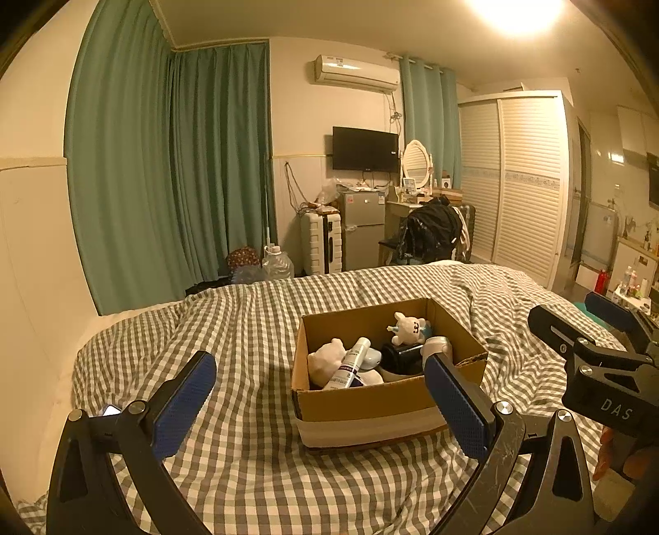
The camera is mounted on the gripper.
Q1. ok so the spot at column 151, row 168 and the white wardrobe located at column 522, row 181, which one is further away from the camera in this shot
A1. white wardrobe located at column 522, row 181

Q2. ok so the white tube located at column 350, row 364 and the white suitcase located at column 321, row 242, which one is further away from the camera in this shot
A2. white suitcase

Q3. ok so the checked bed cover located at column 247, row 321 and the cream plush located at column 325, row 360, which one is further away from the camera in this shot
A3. checked bed cover

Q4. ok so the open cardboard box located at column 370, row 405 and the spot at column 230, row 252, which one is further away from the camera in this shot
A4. spot at column 230, row 252

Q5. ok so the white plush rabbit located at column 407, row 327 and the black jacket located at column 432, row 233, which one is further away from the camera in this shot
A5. black jacket

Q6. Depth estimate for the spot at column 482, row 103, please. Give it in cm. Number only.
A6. 192.3

